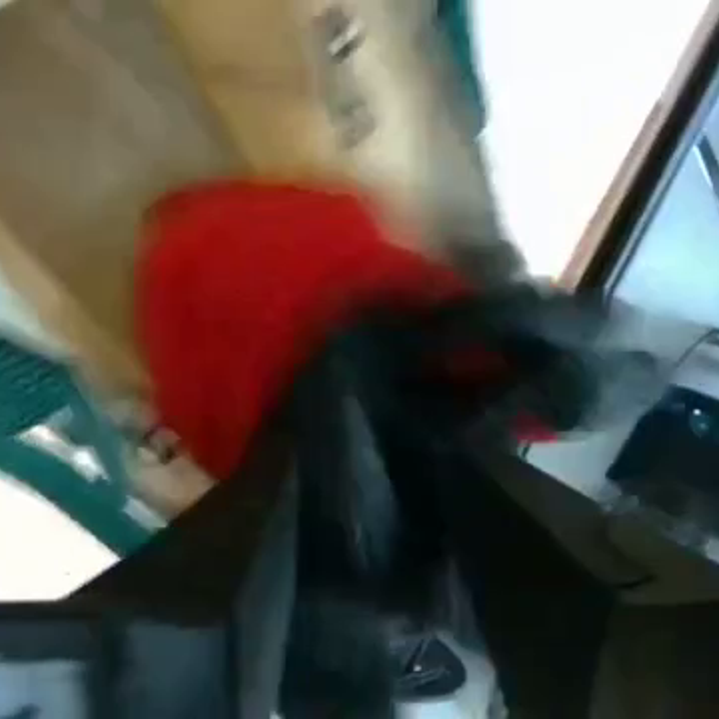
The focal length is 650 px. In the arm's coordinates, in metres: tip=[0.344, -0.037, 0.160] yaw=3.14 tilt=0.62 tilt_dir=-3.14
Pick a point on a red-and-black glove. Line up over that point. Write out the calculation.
Red-and-black glove: at (256, 300)
Spot straight below the gripper: (384, 463)
Gap right in the image ≈ -0.007 m
Gap up in the image ≈ 0.023 m
Image right, in the arm's axes = (cos(yaw), sin(yaw)) = (cos(3.14), sin(3.14)) = (-1.000, 0.002)
Image up, in the arm's axes = (-sin(yaw), cos(yaw)) = (-0.002, -1.000)
Move = gap right · image right + gap up · image up = -0.007 · (-1.000, 0.002) + 0.023 · (-0.002, -1.000) = (0.007, -0.023) m
Goal = tip + move = (0.344, -0.037) + (0.007, -0.023) = (0.351, -0.060) m
Length of the move = √(0.007² + (-0.023)²) = 0.024 m
Lined up to begin with (within 0.02 m)? 0.024 ≥ 0.02, so no
